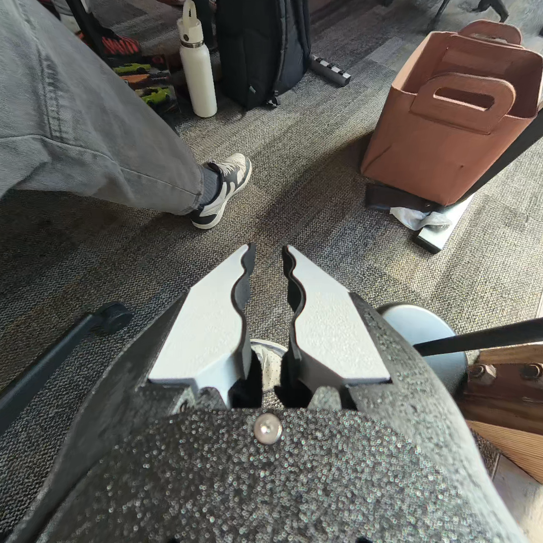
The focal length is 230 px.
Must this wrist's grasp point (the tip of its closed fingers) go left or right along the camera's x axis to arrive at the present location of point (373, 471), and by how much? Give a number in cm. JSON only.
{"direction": "right", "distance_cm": 2.0}

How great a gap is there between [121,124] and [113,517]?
36.4 cm

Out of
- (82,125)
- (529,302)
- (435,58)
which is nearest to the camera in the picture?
(82,125)

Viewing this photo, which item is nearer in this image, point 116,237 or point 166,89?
point 116,237

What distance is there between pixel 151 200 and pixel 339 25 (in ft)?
5.25

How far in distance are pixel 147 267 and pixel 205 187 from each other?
0.862ft

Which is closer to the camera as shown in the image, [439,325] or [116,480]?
[116,480]

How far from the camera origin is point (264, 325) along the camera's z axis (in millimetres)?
565

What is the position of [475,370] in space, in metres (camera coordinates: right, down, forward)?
(0.440, 0.213, 0.491)

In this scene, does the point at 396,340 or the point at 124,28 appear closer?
the point at 396,340

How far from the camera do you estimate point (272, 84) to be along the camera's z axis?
2.825 feet

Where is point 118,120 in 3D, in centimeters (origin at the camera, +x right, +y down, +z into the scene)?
(-18.5, -18.2, 27.5)

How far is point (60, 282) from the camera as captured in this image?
57.3 cm

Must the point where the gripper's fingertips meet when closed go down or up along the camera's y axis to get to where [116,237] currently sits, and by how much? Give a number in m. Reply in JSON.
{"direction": "up", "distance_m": 0.080}

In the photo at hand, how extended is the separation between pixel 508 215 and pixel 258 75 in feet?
3.25

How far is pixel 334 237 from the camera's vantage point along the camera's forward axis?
2.250 feet

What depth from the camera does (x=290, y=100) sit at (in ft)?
3.11

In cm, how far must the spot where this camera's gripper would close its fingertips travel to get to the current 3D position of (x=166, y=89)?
94.2

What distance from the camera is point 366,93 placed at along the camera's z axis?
1.00m

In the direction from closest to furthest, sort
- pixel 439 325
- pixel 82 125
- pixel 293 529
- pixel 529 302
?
pixel 293 529
pixel 82 125
pixel 439 325
pixel 529 302

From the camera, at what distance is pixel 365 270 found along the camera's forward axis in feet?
2.12

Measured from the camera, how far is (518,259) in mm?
687

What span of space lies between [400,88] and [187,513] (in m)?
0.95

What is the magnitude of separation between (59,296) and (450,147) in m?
1.05

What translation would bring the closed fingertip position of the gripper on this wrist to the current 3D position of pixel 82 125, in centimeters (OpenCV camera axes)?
(-19.4, -13.5, 8.2)

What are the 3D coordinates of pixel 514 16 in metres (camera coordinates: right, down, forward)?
(1.569, -1.647, 1.470)

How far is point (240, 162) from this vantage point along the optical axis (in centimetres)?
71.7
